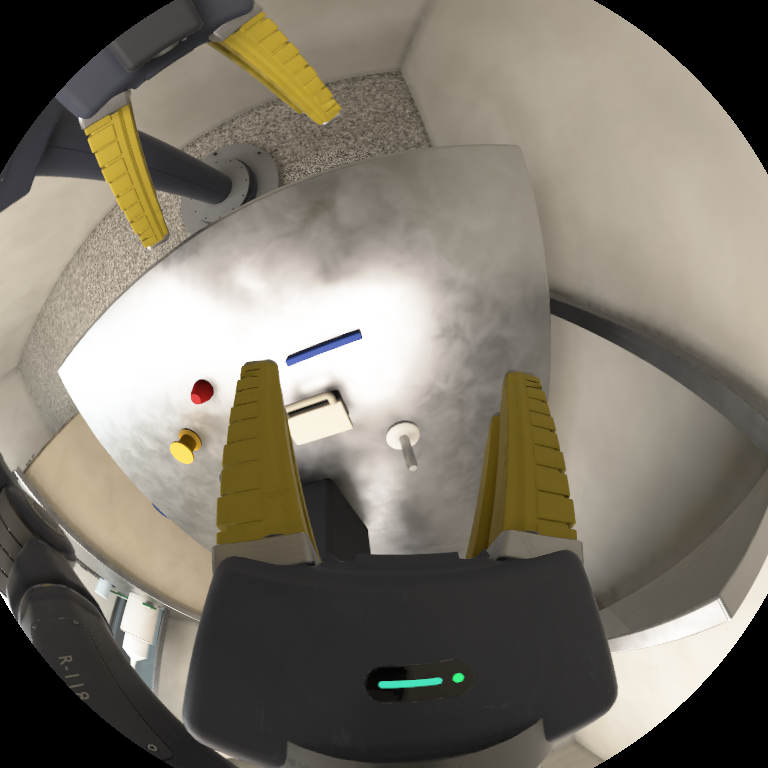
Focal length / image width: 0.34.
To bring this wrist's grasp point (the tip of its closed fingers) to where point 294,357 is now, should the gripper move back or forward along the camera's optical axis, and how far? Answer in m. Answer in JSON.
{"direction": "forward", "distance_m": 0.253}

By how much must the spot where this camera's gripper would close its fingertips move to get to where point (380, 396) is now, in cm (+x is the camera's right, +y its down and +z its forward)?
(-1.1, 1.6, 33.6)

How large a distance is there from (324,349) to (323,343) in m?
0.01

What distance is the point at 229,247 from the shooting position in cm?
32.1

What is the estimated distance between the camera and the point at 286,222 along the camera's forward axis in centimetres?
32.2

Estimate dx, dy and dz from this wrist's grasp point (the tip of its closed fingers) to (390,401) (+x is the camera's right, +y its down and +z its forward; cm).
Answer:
(0.8, 2.6, 34.5)

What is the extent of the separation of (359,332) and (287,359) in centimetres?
12.3

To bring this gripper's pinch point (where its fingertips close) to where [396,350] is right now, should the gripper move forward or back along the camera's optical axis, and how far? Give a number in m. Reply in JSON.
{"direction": "forward", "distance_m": 0.298}

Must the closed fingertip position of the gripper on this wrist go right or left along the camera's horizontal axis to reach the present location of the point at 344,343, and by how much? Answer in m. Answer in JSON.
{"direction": "left", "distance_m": 0.066}

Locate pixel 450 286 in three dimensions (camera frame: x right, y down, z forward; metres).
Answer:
(0.109, -0.160, 0.404)

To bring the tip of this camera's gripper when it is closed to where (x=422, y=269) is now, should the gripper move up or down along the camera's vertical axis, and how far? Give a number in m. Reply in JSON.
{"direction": "up", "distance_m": 0.187}

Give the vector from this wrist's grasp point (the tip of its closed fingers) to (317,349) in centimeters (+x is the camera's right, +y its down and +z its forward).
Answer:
(-10.8, -6.1, 25.2)

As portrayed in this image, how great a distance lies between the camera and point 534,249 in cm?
38.4

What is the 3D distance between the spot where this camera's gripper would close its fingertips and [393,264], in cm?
29.9

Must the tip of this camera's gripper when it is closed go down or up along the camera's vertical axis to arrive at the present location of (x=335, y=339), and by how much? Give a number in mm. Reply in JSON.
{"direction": "up", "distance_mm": 77}

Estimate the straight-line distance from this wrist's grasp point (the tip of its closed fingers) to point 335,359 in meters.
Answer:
0.31

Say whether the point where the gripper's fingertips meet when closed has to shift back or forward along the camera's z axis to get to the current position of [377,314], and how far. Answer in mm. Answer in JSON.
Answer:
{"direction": "forward", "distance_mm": 264}

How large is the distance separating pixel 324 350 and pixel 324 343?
0.01m

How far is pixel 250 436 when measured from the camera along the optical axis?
0.08 m

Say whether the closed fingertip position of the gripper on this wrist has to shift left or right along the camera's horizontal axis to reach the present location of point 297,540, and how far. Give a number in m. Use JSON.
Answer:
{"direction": "left", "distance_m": 0.024}
